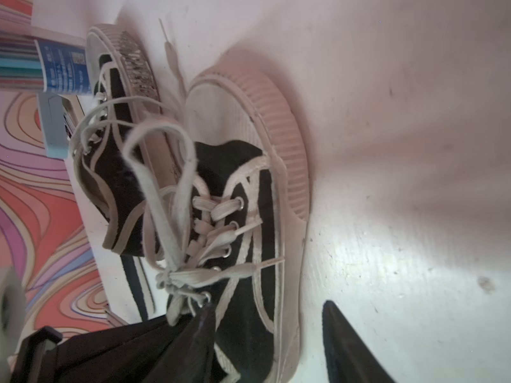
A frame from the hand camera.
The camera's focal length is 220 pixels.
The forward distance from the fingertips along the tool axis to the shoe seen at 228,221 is 59 mm.
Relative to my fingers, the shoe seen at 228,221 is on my left.
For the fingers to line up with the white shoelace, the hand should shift 55 mm to the left.
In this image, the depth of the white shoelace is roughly 132 mm.
